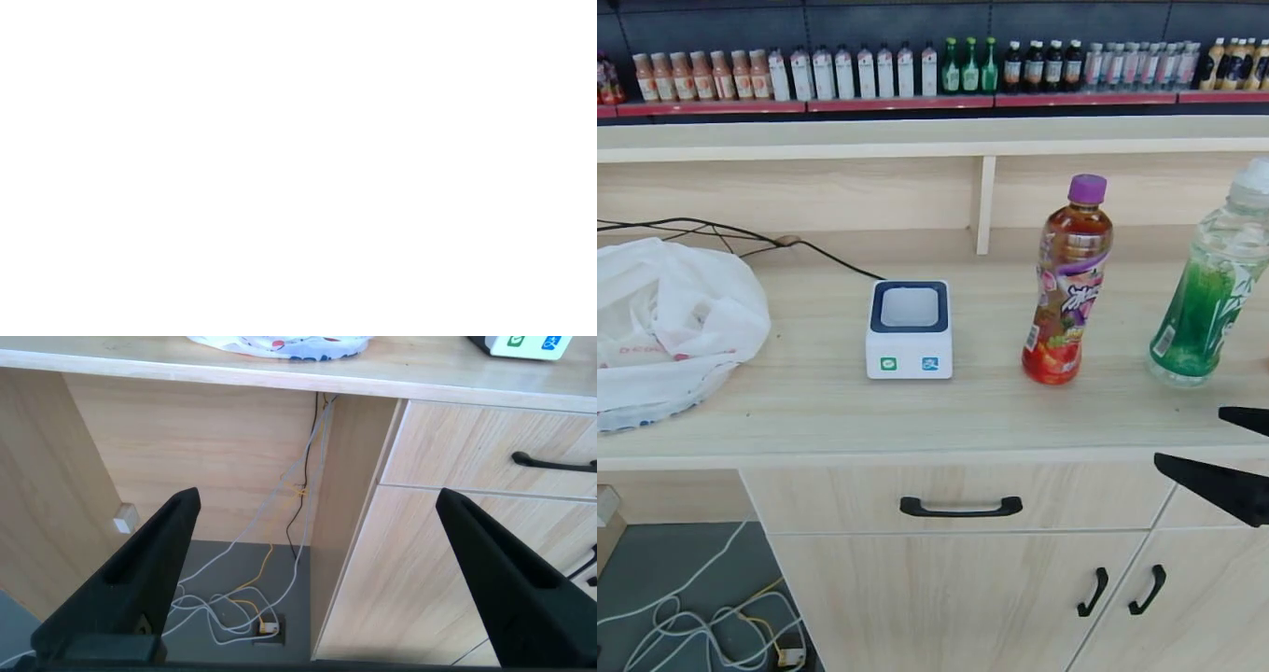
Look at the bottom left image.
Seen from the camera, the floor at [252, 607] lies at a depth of 119.1 centimeters.
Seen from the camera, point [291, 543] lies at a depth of 137.3 centimeters.
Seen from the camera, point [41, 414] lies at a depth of 81.2 centimeters.
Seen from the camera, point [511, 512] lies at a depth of 51.0 centimeters.
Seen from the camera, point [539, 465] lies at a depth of 41.9 centimeters.
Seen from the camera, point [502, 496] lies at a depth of 48.4 centimeters.
